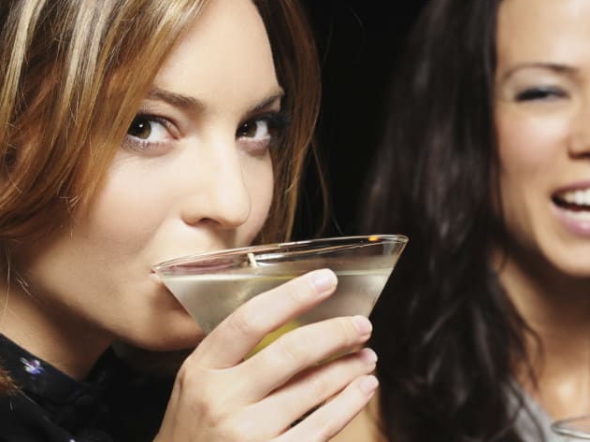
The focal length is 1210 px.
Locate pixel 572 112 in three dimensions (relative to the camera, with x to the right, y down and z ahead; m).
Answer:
(0.46, -0.18, 2.00)

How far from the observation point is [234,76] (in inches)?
51.7

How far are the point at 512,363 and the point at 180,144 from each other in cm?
106

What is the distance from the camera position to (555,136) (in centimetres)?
200

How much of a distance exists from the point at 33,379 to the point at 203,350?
0.36m

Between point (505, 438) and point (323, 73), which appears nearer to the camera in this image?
point (505, 438)

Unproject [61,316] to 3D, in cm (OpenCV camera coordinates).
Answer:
(-27, 11, 142)

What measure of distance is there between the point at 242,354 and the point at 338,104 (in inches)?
134

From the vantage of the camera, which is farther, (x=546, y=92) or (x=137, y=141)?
(x=546, y=92)

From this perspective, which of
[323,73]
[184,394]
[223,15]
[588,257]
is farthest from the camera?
[323,73]

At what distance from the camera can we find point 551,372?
221cm

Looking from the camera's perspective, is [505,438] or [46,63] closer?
[46,63]

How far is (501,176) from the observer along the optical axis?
2.10 m

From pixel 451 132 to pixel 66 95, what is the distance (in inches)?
41.4

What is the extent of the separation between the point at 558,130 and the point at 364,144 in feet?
8.25

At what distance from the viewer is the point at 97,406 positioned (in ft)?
4.94

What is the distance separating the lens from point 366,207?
2.27 metres

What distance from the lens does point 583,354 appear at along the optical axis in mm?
2232

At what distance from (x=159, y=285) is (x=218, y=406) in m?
0.22

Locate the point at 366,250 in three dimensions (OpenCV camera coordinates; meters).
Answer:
(0.07, 0.03, 1.15)

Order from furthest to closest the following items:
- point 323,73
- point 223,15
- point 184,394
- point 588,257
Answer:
point 323,73 → point 588,257 → point 223,15 → point 184,394

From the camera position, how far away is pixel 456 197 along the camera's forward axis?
2152 mm

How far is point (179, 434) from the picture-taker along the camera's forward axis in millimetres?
1132
